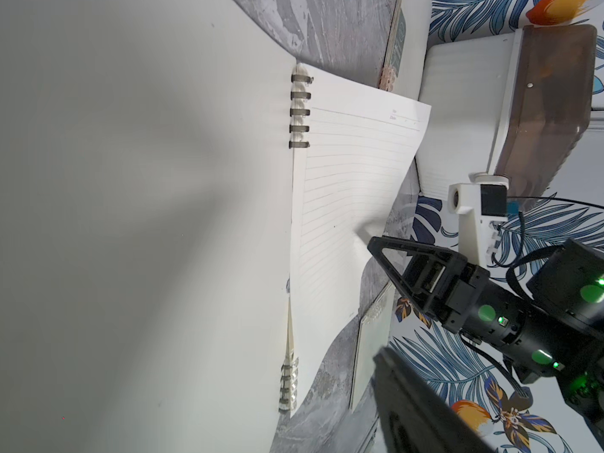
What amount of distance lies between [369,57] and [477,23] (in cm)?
36.0

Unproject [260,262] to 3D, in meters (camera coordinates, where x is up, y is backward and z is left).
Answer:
(-0.021, -0.185, 0.028)

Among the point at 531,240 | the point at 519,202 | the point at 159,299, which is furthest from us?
the point at 531,240

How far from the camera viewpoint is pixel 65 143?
0.270ft

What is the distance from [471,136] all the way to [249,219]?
0.443m

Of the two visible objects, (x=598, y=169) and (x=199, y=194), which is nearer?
(x=199, y=194)

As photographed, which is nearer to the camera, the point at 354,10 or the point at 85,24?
the point at 85,24

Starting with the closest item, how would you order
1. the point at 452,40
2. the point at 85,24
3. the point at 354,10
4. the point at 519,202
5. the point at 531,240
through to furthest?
1. the point at 85,24
2. the point at 354,10
3. the point at 452,40
4. the point at 519,202
5. the point at 531,240

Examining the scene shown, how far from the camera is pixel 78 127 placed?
0.084 meters

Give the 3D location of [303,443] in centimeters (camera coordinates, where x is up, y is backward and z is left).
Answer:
(-22.2, -33.5, 0.1)

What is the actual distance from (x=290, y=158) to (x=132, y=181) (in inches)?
4.30

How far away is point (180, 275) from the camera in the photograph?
0.442 feet

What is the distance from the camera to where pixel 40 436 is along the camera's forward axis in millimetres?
97

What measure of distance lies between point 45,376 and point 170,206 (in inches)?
2.71

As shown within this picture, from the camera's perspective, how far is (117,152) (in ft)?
0.316

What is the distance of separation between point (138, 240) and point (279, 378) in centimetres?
18.0

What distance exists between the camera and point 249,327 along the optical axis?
0.618ft

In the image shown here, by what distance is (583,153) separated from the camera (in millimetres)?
677

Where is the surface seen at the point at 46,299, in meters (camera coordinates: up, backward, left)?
(-0.022, -0.089, 0.084)

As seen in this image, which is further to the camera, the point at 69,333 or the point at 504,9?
the point at 504,9

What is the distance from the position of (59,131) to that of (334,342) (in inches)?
13.51

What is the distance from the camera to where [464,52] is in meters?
0.487

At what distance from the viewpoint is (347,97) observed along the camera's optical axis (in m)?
0.254
